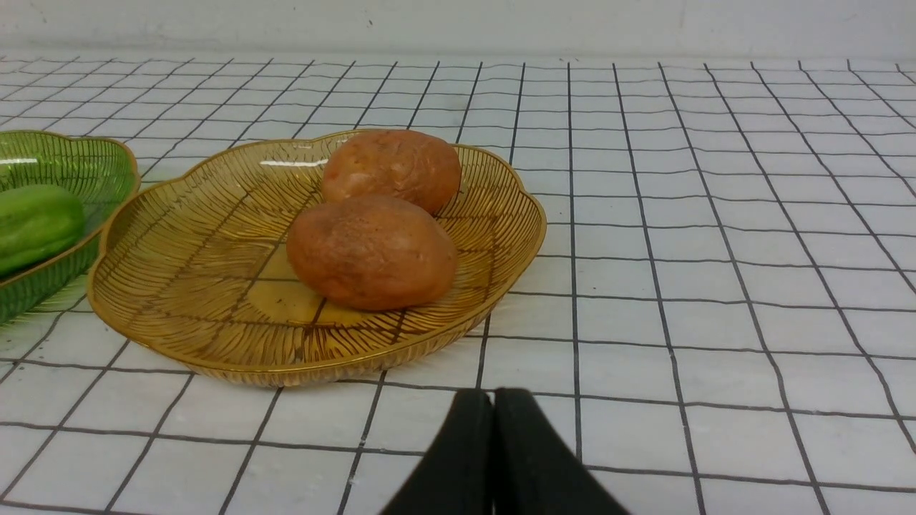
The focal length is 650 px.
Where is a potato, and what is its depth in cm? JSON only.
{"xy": [370, 249], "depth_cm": 32.6}
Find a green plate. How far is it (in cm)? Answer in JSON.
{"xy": [87, 165], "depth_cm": 47.1}
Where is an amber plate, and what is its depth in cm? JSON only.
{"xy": [195, 288], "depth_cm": 38.0}
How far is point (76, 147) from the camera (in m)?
0.478
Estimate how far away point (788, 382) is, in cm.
31.4
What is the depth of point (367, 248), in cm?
32.6
